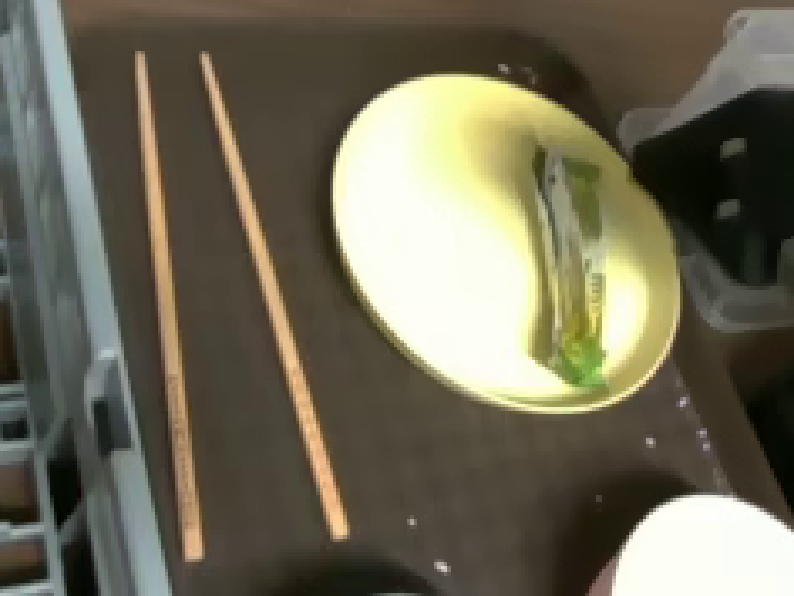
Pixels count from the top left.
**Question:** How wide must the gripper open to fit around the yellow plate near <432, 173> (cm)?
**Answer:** 18.5 centimetres

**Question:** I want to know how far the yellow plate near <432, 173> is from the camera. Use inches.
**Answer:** 21.5 inches

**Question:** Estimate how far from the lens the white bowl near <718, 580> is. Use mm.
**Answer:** 460 millimetres

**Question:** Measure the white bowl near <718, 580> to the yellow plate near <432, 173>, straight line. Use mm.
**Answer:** 227 millimetres

